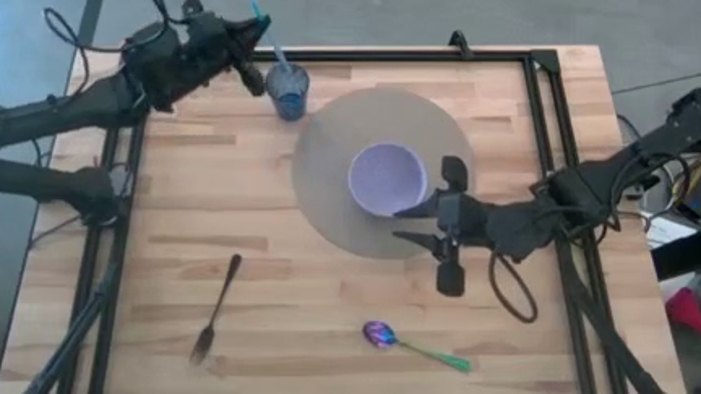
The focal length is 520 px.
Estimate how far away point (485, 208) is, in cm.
67.5
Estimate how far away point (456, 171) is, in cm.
71.7
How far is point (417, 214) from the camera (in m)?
0.75
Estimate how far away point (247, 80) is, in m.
0.76
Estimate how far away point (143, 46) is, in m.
0.68
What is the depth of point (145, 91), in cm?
71.4
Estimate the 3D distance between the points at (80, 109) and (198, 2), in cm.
23.5
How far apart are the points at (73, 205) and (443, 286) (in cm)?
63.6
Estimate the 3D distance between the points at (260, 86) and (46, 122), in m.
0.29
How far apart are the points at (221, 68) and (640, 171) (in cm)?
58.4
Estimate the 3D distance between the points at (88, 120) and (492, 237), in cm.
57.2
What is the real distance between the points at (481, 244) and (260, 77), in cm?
38.2
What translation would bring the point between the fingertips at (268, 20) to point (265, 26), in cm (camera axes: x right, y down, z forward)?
-0.4, 1.2, -0.7
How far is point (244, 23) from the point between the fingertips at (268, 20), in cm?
4.2
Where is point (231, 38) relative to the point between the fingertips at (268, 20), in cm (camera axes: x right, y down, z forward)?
-5.6, 3.2, -1.8
